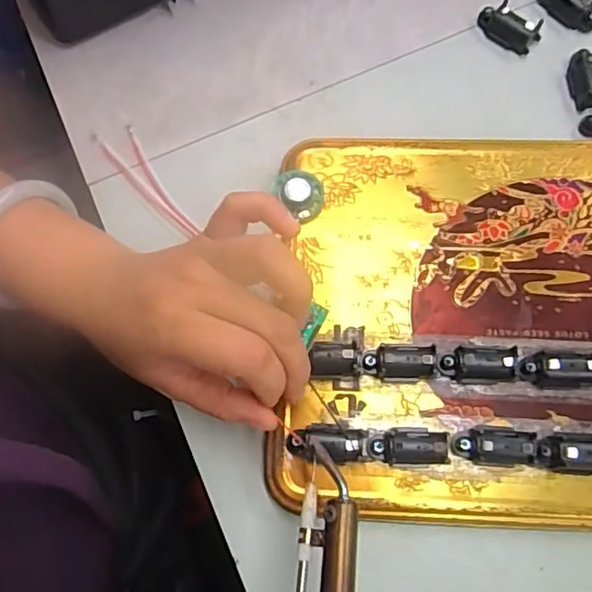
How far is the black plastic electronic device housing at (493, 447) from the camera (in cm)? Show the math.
Endpoints: (452, 444), (535, 449)
True size: about 3.8 cm
Apparent size = sqrt((535 - 452)^2 + (449 - 444)^2) = 83 px
Focal length: about 590 px
Distance = focal length * true size / apparent size = 590 * 3.8 / 83 = 27.0 cm
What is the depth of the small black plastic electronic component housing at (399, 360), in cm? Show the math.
Endpoints: (362, 362), (436, 362)
True size: about 3.5 cm
Apparent size = 436 - 362 = 74 px
Distance = focal length * true size / apparent size = 590 * 3.5 / 74 = 27.9 cm
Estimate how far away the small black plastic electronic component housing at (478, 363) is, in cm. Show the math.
Endpoints: (438, 363), (517, 363)
True size: about 3.7 cm
Apparent size = 517 - 438 = 79 px
Distance = focal length * true size / apparent size = 590 * 3.7 / 79 = 27.6 cm
